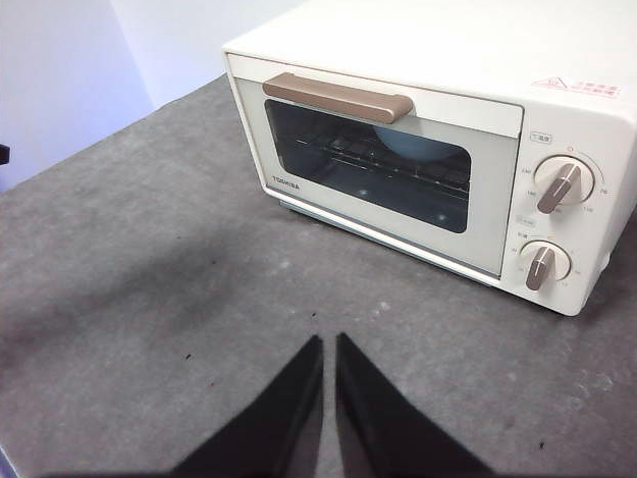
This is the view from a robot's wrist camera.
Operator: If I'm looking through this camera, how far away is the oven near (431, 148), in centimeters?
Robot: 35.6 cm.
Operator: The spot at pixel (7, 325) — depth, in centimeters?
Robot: 49.9 cm.
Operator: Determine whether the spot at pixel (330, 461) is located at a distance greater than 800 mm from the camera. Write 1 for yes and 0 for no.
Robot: 0
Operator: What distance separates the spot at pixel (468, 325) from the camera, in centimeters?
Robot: 40.7 cm.
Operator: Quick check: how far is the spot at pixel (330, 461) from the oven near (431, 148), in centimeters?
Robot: 24.9 cm.
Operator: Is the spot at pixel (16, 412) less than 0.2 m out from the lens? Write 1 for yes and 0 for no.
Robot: 0
